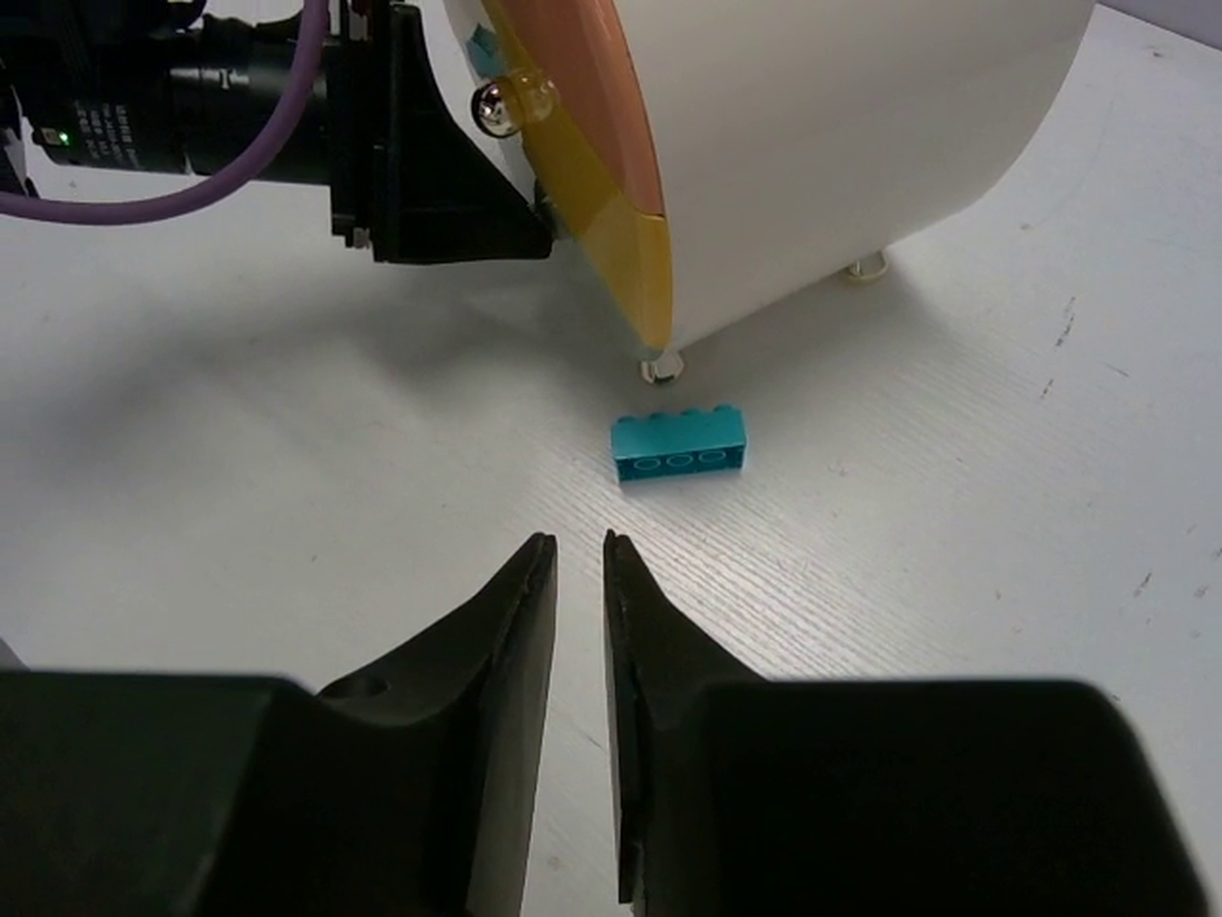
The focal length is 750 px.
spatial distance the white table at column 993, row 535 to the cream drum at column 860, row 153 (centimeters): 20.1
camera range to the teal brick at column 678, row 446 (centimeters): 35.6
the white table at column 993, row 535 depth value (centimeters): 35.5
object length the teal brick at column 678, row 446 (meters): 0.064
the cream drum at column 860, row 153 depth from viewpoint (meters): 0.246
